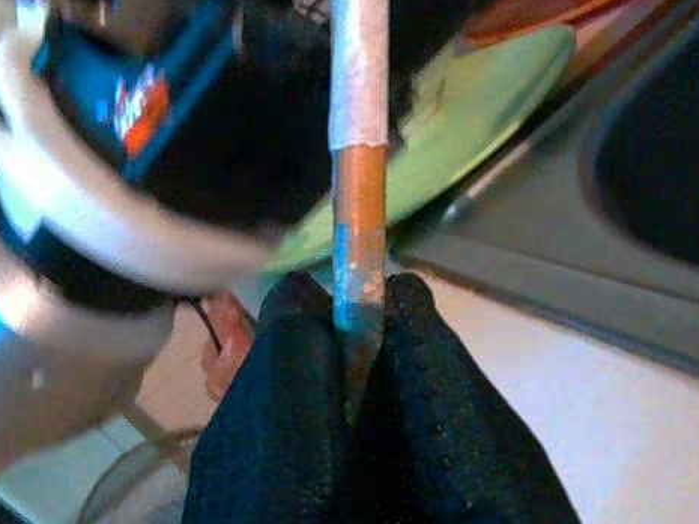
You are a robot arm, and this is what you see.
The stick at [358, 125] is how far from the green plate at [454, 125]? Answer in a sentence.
The distance from the green plate at [454, 125] to the stick at [358, 125] is 0.282 metres.
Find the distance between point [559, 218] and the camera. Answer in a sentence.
The camera's distance to point [559, 218] comes out to 0.247 metres.
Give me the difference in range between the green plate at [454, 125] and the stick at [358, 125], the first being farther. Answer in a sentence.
The depth gap between the stick at [358, 125] and the farther green plate at [454, 125] is 0.270 metres.
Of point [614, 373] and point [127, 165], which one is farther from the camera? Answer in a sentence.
Looking at point [127, 165] and point [614, 373], the one further back is point [614, 373].
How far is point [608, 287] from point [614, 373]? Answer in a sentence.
The actual distance between point [608, 287] and point [614, 373] is close to 0.041 metres.
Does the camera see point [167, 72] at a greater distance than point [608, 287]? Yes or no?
no
